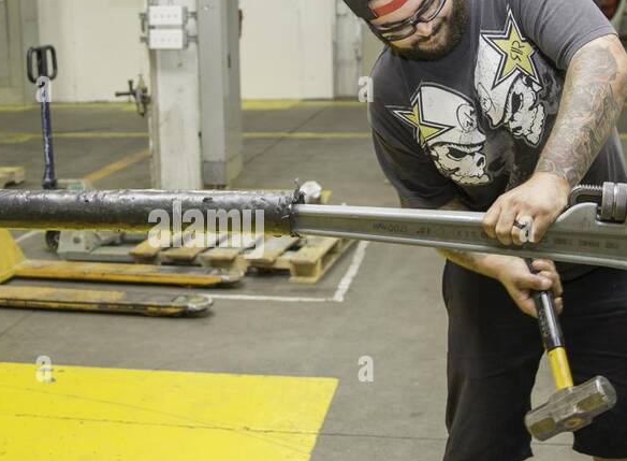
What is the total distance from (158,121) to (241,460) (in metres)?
4.48

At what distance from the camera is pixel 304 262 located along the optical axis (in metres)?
6.11

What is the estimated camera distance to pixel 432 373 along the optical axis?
4676mm

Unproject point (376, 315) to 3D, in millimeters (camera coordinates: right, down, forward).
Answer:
(303, 416, 5499)

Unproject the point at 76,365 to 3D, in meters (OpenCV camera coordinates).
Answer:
(-1.02, 0.59, 4.75)

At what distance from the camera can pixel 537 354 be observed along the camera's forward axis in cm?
263

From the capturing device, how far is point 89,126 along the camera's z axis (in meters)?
12.3

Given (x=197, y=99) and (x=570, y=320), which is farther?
(x=197, y=99)

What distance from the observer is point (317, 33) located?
1369 cm

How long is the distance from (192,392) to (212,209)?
255cm

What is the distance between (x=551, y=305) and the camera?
92.1 inches

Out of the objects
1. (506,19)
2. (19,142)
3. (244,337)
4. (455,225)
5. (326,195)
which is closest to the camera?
(455,225)

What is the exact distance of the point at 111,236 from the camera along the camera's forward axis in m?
6.81

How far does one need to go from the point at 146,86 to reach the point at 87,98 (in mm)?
6359

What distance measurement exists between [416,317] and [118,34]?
9.54 m

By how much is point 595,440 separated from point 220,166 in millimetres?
5673

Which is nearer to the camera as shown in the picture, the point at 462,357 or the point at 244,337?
the point at 462,357

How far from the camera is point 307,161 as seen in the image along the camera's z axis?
377 inches

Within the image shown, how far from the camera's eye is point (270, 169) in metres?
9.32

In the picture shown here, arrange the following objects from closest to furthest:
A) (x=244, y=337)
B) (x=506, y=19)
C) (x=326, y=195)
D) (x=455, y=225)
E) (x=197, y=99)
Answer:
1. (x=455, y=225)
2. (x=506, y=19)
3. (x=244, y=337)
4. (x=326, y=195)
5. (x=197, y=99)

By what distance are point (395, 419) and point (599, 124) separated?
7.21ft

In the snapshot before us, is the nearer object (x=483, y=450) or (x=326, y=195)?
(x=483, y=450)

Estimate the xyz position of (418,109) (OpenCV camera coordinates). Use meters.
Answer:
(0.22, -0.26, 2.47)
